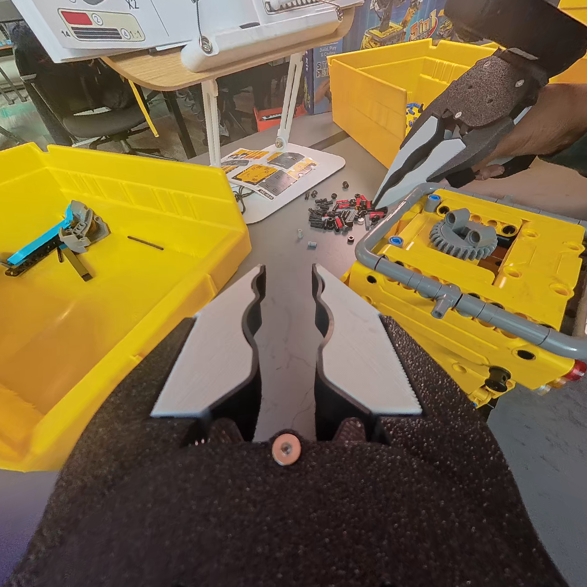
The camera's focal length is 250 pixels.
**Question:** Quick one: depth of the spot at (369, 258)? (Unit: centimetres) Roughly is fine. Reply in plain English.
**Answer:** The distance between the lens and the spot at (369, 258) is 12 cm.

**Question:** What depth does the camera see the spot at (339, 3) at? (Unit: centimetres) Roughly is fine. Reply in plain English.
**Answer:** Relative to the camera, the spot at (339, 3) sits at a depth of 29 cm.

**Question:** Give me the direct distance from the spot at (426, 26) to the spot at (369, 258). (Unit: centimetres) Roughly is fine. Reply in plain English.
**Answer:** The distance separating the spot at (426, 26) and the spot at (369, 258) is roughly 69 cm.

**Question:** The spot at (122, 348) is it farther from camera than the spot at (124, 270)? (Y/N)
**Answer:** N

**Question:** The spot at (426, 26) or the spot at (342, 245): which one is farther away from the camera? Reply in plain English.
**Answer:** When the spot at (426, 26) and the spot at (342, 245) are compared by camera distance, the farther is the spot at (426, 26).

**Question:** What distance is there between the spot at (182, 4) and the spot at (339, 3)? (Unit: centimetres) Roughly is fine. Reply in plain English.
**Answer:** From the spot at (182, 4) to the spot at (339, 3) it is 20 cm.

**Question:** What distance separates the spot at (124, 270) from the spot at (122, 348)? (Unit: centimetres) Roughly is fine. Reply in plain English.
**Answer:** A straight line from the spot at (124, 270) to the spot at (122, 348) would be 16 cm long.

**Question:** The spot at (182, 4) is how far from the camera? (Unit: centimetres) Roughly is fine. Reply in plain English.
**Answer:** In camera coordinates, the spot at (182, 4) has a depth of 20 cm.

